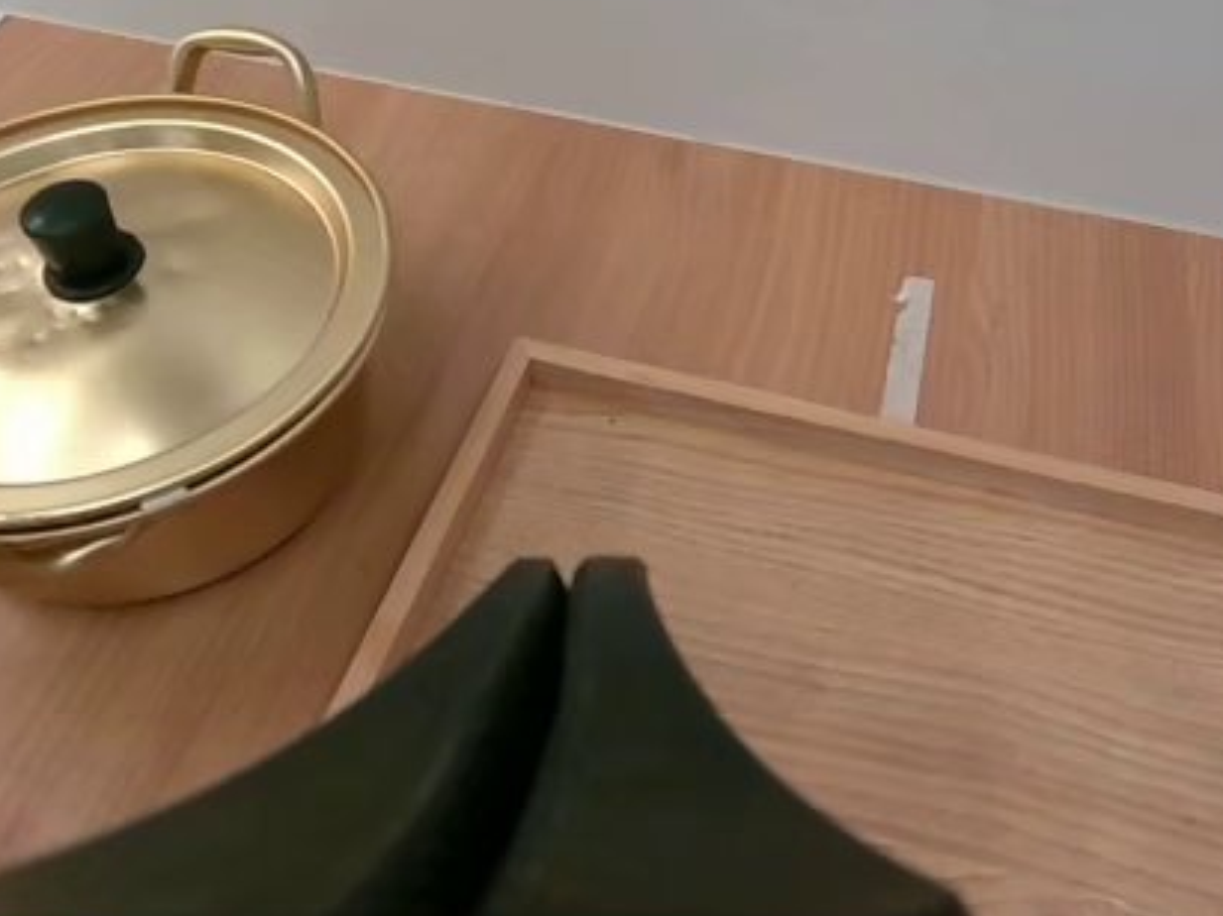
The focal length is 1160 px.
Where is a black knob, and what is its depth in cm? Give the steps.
Pixel: (90, 257)
Opposite edges: (54, 186), (109, 295)
Size in pixels = sqrt((109 - 54)**2 + (295 - 186)**2) = 122 px
Physical size ~ 3.3 cm
Distance = focal length * physical size / size in pixels = 1160 * 3.3 / 122 = 31.4 cm
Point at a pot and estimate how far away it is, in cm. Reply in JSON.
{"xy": [58, 367], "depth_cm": 30.7}
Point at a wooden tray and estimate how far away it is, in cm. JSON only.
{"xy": [1048, 679], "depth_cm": 32.6}
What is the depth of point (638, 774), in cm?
7.2
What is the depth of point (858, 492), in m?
0.368
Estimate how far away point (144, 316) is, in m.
0.320
